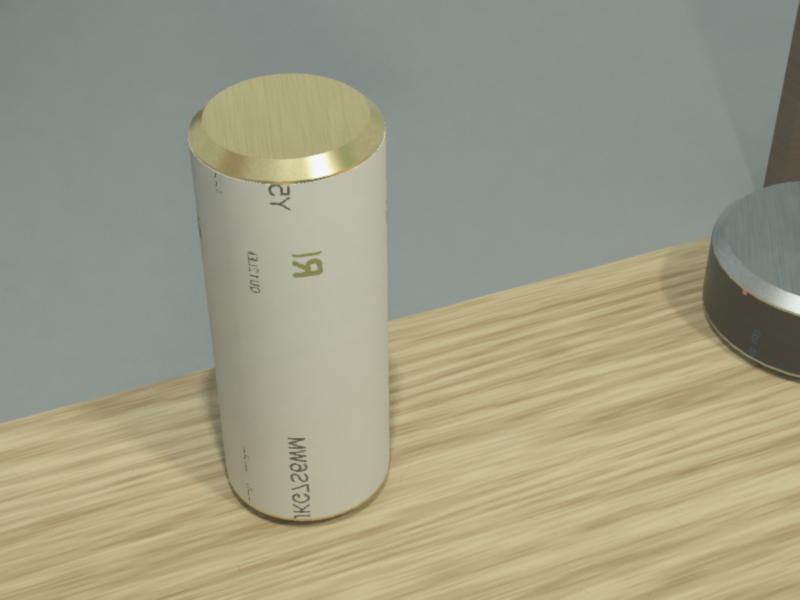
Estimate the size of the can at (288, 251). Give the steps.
Physical size ≈ 13.8 cm
Opposite edges: (286, 74), (292, 519)
Apparent size = sqrt((292 - 286)^2 + (519 - 74)^2) = 445 px
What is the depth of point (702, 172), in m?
1.832
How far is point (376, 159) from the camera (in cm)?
35.8
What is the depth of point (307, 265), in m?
0.361
